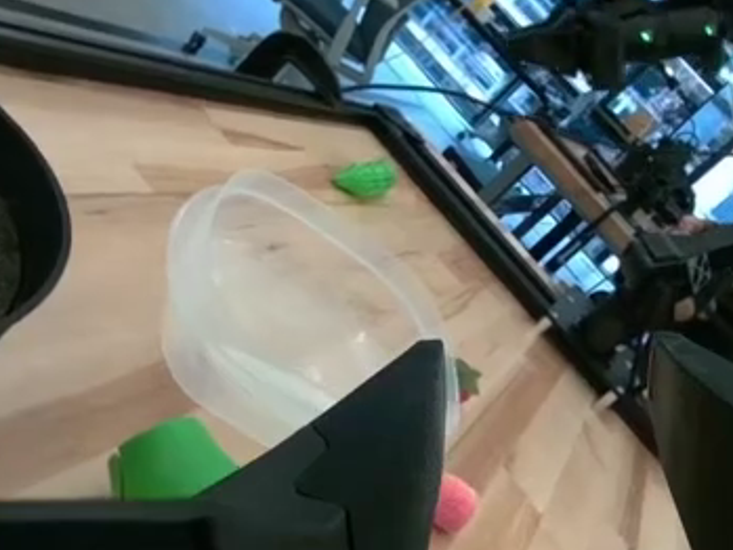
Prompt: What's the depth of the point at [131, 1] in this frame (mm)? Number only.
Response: 2947

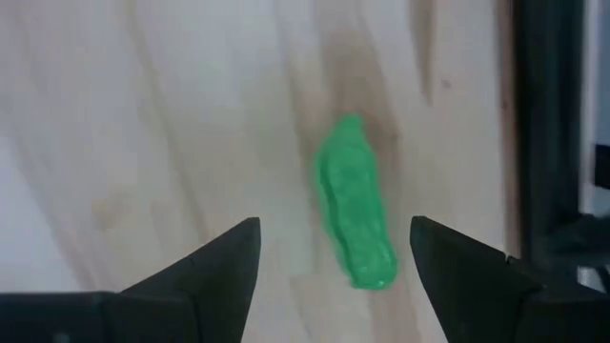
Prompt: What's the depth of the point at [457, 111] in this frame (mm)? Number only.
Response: 161

